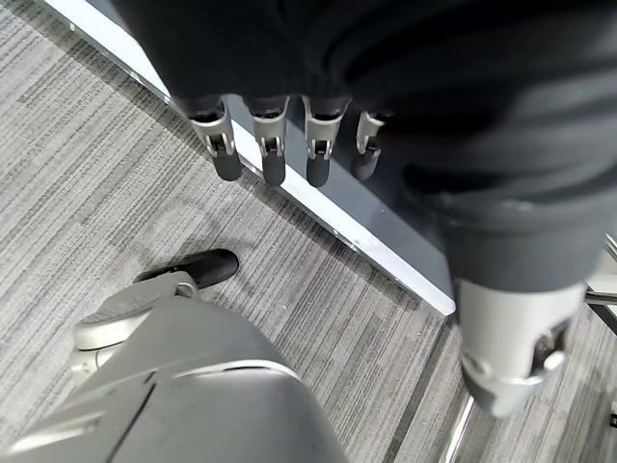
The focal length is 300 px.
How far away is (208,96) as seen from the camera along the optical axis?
91mm

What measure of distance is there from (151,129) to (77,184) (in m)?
0.159

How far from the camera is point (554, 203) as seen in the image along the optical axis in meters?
0.040

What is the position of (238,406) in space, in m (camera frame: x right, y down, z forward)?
(-0.024, 0.050, 0.095)

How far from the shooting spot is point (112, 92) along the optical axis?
541 mm

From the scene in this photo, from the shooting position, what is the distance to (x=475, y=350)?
0.065 meters

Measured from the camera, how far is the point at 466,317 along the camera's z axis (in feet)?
0.211

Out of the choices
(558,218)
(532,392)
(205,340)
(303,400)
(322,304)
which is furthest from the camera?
(322,304)

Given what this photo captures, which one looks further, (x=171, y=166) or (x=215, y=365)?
(x=171, y=166)

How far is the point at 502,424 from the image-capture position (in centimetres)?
85.9

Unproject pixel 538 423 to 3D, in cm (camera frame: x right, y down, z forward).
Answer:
(68.1, 53.3, 91.3)

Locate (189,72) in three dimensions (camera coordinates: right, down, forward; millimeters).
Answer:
(-31, -44, 75)

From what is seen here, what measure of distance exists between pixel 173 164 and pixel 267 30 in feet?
1.953

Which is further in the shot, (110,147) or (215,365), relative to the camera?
(110,147)

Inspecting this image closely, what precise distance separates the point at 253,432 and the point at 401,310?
0.727 meters

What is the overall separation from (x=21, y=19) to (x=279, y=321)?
0.704m

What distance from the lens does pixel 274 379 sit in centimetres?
10.9

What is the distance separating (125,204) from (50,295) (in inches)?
7.60

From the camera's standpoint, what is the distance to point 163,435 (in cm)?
8.4

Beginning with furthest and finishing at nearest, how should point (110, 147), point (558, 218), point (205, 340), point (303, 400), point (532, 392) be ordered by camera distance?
1. point (110, 147)
2. point (205, 340)
3. point (303, 400)
4. point (532, 392)
5. point (558, 218)

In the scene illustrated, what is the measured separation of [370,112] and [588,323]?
135.8cm

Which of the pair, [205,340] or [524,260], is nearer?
[524,260]

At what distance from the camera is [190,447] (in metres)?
0.079
